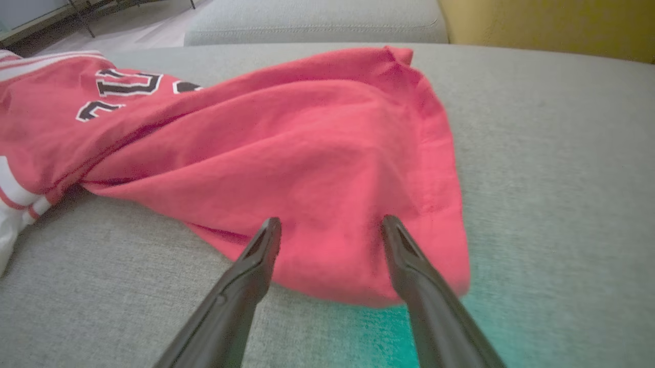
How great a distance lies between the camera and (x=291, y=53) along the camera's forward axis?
282 millimetres

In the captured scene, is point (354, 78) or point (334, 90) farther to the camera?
point (354, 78)

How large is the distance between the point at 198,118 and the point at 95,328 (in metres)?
0.12

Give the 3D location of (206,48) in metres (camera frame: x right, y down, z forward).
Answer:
(-0.157, -0.203, 0.321)

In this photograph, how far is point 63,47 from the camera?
1557 mm

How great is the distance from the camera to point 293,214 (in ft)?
0.39

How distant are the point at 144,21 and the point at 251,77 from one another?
7.758 ft

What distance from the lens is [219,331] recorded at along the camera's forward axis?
0.07 meters

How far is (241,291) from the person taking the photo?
74 millimetres

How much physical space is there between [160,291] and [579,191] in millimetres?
236

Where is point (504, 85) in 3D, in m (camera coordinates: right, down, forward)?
(0.153, -0.104, 0.214)

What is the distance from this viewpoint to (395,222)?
99 mm

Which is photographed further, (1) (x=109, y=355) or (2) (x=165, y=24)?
(2) (x=165, y=24)

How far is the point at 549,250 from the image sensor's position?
0.12m

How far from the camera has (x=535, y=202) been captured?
0.14m

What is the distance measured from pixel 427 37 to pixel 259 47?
0.34 metres
